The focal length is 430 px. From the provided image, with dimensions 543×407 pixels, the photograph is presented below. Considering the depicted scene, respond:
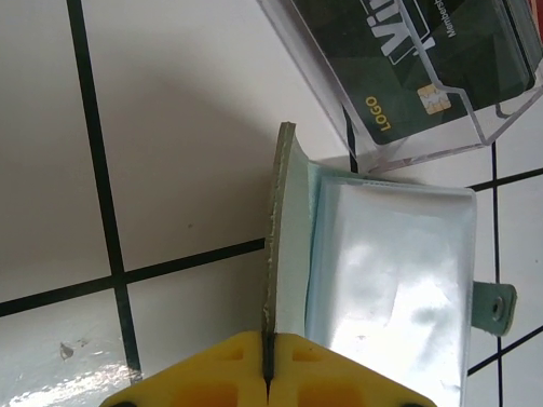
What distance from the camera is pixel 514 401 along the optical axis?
26.3cm

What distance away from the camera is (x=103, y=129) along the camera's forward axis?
0.126 metres

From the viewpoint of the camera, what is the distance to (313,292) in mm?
149

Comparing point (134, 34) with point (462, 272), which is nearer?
point (134, 34)

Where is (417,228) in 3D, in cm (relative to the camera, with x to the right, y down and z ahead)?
(5.4, 0.9, 15.8)

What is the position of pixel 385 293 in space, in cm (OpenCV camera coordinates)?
(4.2, 3.3, 15.7)

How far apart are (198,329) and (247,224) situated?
1.60 inches

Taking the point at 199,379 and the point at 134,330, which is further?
the point at 134,330

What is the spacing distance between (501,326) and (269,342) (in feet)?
0.413

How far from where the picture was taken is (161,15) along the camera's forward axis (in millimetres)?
132

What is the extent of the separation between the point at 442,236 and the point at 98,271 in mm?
120

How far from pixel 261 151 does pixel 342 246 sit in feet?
0.146

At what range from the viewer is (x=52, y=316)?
4.84 inches

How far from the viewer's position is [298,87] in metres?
0.161

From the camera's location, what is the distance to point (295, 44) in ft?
0.522

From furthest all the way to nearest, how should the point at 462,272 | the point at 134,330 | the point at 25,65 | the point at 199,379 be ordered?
1. the point at 462,272
2. the point at 134,330
3. the point at 25,65
4. the point at 199,379

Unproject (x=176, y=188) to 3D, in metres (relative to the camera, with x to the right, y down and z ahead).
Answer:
(-0.031, -0.005, 0.139)

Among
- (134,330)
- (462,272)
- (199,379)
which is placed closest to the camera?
(199,379)

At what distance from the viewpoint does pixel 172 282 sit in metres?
0.141

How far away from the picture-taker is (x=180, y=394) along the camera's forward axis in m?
0.069

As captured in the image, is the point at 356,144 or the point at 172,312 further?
the point at 356,144

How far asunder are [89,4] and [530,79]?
0.142 metres
